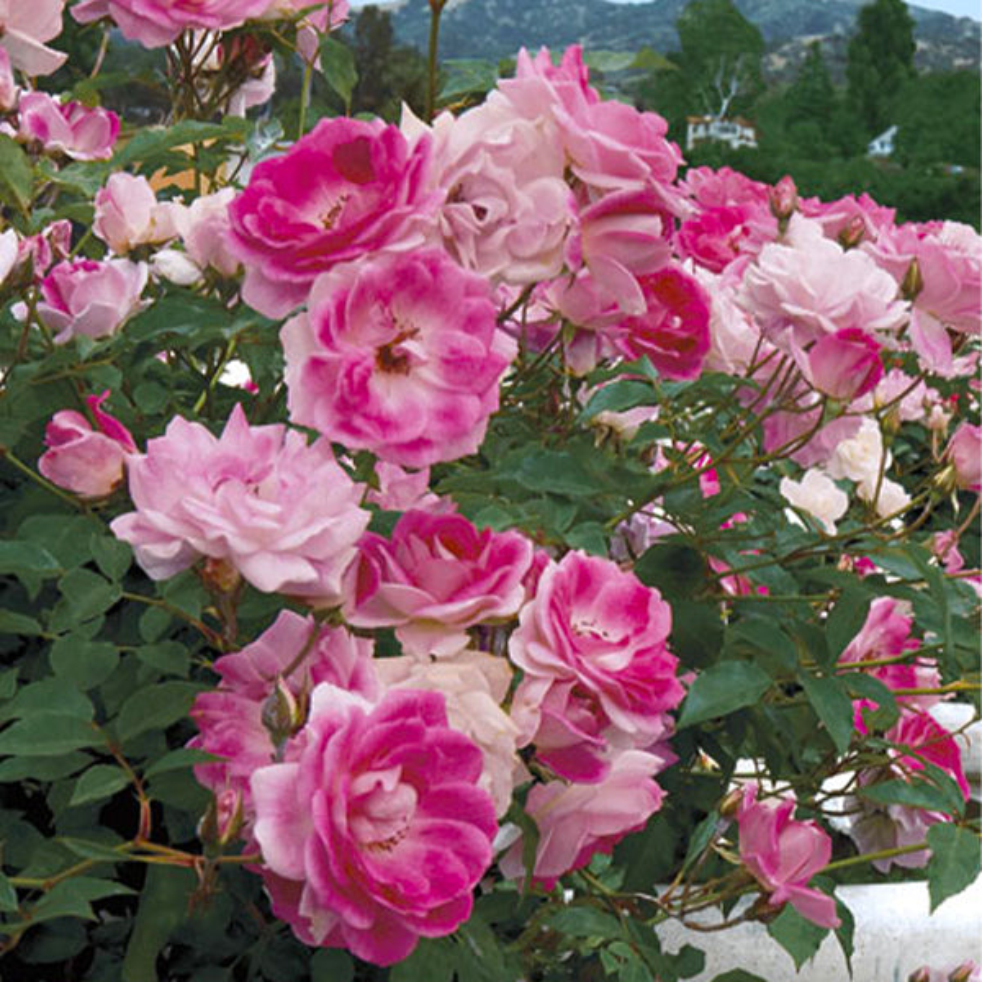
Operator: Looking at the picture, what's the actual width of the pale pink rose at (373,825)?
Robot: 8.8 centimeters
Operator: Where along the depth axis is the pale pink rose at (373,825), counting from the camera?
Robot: 72.1 centimeters
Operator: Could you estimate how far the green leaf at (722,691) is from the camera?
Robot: 87.0 centimeters
